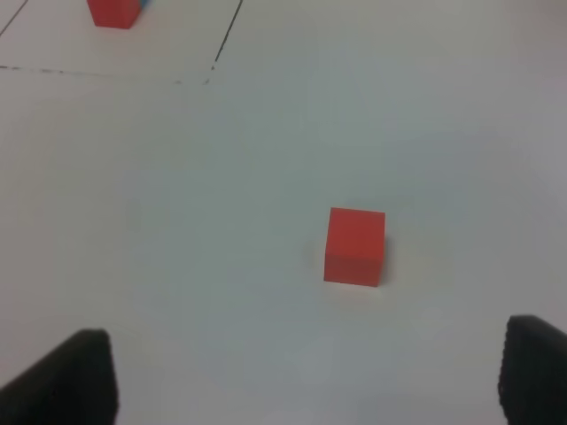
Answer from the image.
Query: Give an estimate of the distance between the spot at pixel <547, 116> and the spot at pixel <142, 151>. Measure in cm. Just the number.
Result: 38.0
Query: How far back is the spot at pixel <142, 151> relative to the spot at pixel <547, 409>, as seen by the camera, in cm? Just the number.
Result: 38.7
Query: How much distance separates the camera from the spot at pixel <260, 323>, in cm? Just the number.
Result: 37.9
Query: What distance is the spot at pixel <547, 116> from the camera at, in cm? Just the number.
Result: 51.6
Query: which of the spot at pixel <105, 171> and the spot at pixel <194, 371> does the camera see from farther away
Result: spot at pixel <105, 171>
Query: Compute the depth of the spot at pixel <296, 200> in camera coordinates. Measure in cm. Just the number.
Result: 45.0
